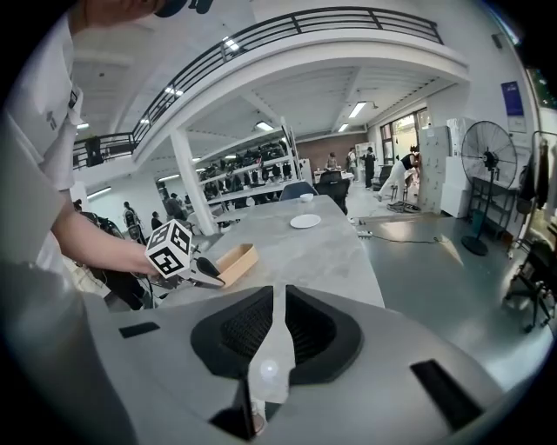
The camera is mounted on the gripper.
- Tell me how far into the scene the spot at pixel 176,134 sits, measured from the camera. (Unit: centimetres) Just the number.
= 189.1
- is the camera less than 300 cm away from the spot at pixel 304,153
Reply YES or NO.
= NO
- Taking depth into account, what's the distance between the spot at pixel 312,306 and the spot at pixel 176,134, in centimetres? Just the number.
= 323.2
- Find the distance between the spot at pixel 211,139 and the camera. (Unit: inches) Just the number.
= 133.5
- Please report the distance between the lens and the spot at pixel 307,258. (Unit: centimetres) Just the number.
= 40.9
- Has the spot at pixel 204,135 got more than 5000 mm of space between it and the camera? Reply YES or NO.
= NO
